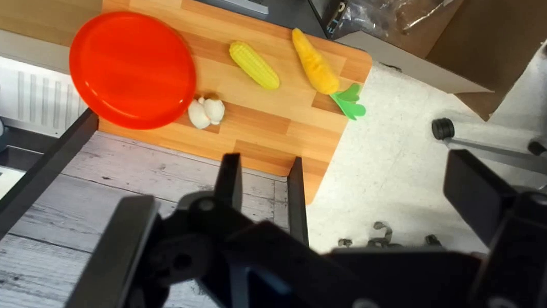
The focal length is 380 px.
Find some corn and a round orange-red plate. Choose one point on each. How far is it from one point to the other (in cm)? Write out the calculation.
Corn: at (250, 61), depth ≈ 53.2 cm
Round orange-red plate: at (131, 67), depth ≈ 56.4 cm
Offset across the image ≈ 18.1 cm
Depth offset = 56.4 − 53.2 = 3.2 cm
Straight-line distance = √(offset across the image² + depth offset²) = √(18.1² + 3.2²) = 18.4 cm
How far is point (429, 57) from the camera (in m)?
1.101
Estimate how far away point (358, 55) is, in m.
0.556
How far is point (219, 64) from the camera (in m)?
0.562
